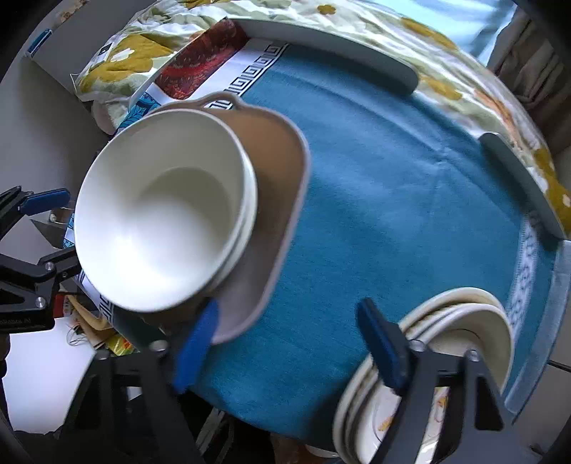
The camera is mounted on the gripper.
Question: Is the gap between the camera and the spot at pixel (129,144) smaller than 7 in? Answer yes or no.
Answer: Yes.

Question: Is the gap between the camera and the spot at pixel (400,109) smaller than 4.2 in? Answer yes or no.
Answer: No.

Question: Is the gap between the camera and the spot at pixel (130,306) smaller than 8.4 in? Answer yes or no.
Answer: Yes.

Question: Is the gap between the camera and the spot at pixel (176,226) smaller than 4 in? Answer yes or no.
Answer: No.

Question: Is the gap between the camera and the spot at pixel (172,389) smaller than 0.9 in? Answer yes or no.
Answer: No.

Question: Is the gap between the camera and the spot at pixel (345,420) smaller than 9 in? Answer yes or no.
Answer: Yes.

